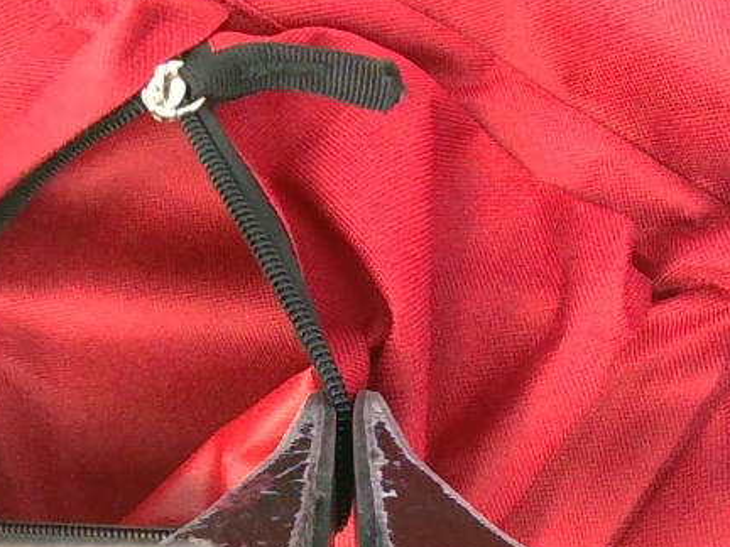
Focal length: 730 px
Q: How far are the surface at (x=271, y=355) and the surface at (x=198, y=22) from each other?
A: 8.7 cm
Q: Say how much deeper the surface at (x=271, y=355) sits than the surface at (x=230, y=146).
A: 3.8 cm
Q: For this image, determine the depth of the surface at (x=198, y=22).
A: 18.9 cm
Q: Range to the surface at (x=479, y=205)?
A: 18.2 cm
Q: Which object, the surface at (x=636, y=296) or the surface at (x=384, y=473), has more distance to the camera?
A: the surface at (x=636, y=296)
